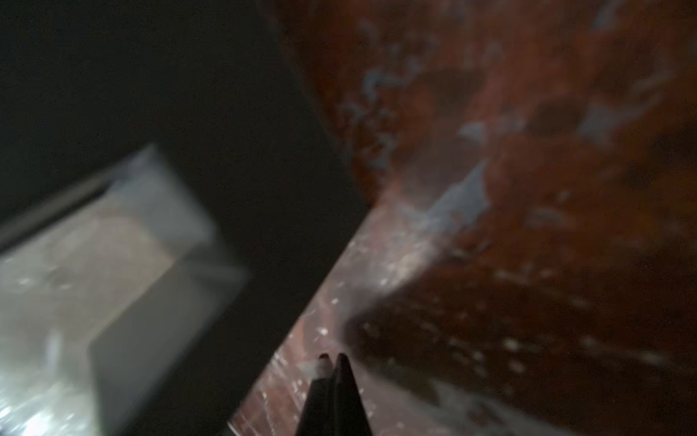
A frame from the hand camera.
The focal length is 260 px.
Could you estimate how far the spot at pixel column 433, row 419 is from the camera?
9 cm
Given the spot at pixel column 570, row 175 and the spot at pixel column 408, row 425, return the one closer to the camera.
The spot at pixel column 570, row 175
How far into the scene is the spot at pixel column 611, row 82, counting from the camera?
4 cm
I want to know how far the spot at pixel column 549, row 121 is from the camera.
4 cm
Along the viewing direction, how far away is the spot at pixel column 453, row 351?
7 cm
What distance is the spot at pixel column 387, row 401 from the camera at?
10 cm
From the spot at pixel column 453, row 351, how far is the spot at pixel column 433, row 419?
3 cm
